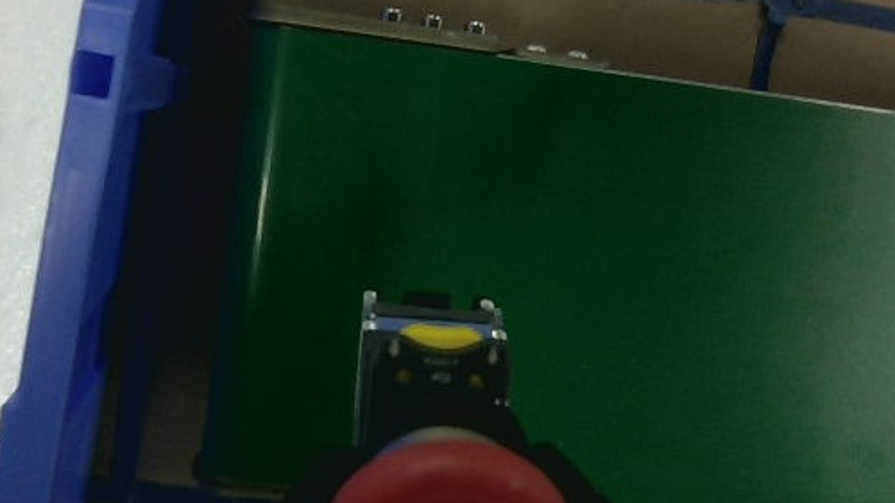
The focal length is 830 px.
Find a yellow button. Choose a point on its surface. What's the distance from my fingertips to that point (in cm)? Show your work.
Where the fingertips would meet: pixel (432, 492), depth ≈ 16.0 cm
Yellow button: pixel (432, 335), depth ≈ 17.1 cm
Forward = object depth - fingertip depth = 17.1 - 16.0 = 1.1 cm
Right of the fingertips ≈ 0.1 cm
Down from the fingertips ≈ -2.8 cm
Straight-line distance = √(forward² + right² + down²) = √(1.1² + 0.1² + (-2.8)²) = 3.0 cm
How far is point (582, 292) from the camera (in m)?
0.28
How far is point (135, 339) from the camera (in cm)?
33.4
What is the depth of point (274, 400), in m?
0.27
